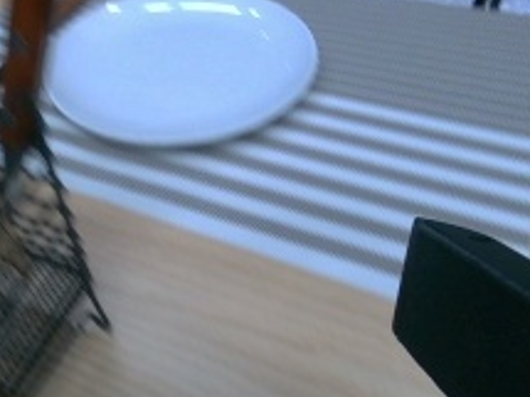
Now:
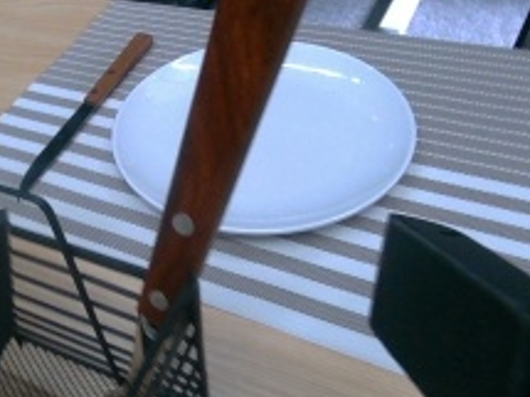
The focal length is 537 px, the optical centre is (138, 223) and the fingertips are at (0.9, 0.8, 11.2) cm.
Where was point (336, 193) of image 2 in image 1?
[236, 113]
